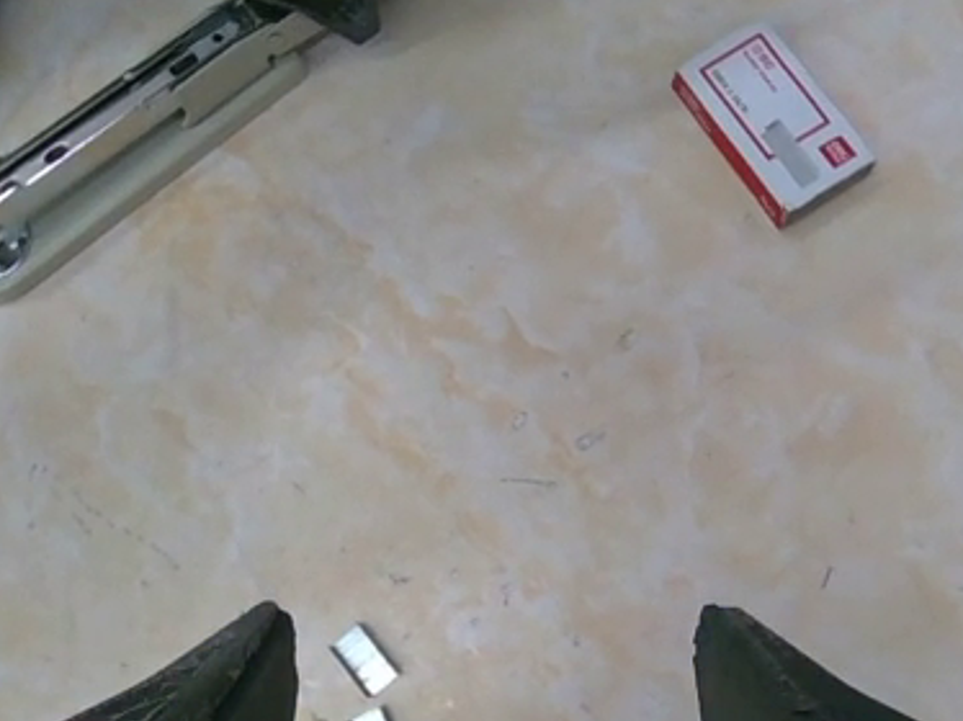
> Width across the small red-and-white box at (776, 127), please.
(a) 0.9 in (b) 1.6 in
(b) 1.6 in
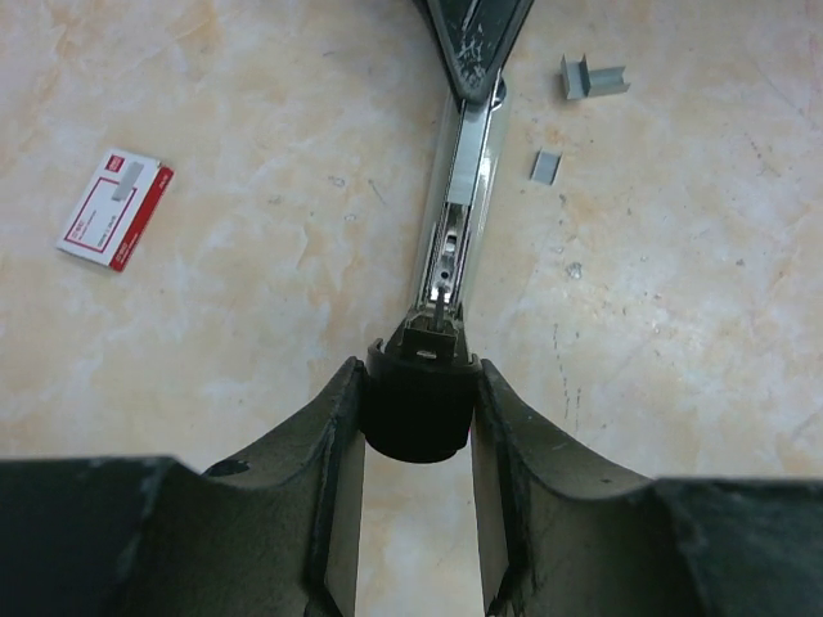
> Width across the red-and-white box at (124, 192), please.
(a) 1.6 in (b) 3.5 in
(a) 1.6 in
